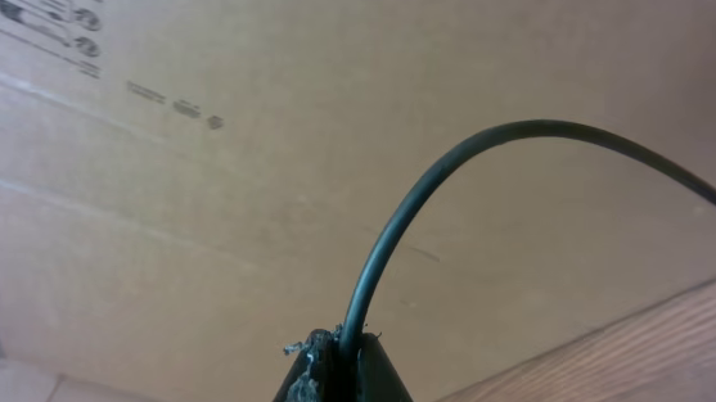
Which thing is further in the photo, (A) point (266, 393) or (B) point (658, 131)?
(A) point (266, 393)

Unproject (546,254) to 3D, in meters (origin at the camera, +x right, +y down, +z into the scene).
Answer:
(0.197, 0.056, 0.435)

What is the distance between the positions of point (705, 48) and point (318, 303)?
0.453 m

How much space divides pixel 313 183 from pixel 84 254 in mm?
339

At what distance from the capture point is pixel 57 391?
934 mm

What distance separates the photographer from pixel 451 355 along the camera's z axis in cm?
61.3

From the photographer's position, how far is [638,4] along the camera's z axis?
25.6 centimetres

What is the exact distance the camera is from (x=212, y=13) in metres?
0.279

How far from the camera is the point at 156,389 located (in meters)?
0.868

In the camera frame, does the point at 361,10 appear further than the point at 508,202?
No

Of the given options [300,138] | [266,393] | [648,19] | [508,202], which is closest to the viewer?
[648,19]

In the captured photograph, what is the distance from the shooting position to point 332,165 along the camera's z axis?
0.369m

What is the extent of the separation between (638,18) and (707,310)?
1.112 feet

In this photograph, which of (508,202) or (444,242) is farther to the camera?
(444,242)

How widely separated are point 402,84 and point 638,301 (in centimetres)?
39.1

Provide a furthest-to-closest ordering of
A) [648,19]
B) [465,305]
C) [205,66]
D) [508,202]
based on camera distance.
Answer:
[465,305], [508,202], [205,66], [648,19]

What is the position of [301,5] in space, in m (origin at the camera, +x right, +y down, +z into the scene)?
(-0.037, -0.128, 0.271)

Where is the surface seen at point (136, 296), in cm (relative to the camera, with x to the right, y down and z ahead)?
(-30.9, 13.3, 57.7)

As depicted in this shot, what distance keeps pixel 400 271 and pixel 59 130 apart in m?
0.363

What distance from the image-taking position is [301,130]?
1.131ft

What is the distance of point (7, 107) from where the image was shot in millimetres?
352

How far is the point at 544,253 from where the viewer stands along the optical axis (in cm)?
43.4

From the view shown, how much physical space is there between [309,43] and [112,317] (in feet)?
1.866
